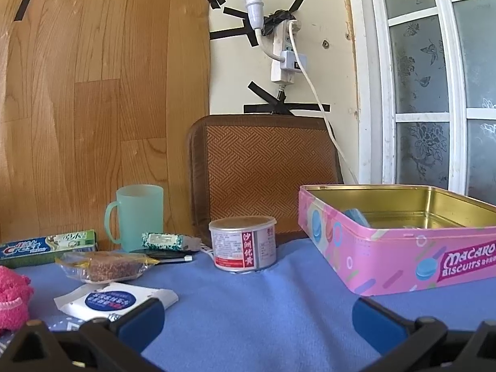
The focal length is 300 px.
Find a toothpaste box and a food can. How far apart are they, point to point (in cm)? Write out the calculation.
Toothpaste box: at (45, 248), depth: about 41.1 cm
Food can: at (243, 242), depth: about 35.9 cm
Gap in the image plane: about 34.4 cm
Depth gap = 41.1 - 35.9 = 5.2 cm
Straight-line distance = sqrt(gap in the image plane^2 + depth gap^2) = sqrt(34.4^2 + 5.2^2) = 34.8 cm
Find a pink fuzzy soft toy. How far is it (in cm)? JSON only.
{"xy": [7, 300], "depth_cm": 19.7}
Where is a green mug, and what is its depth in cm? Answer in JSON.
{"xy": [138, 215], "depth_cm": 45.0}
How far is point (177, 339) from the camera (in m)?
0.227
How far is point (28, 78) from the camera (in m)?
0.379
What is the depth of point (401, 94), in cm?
67.6
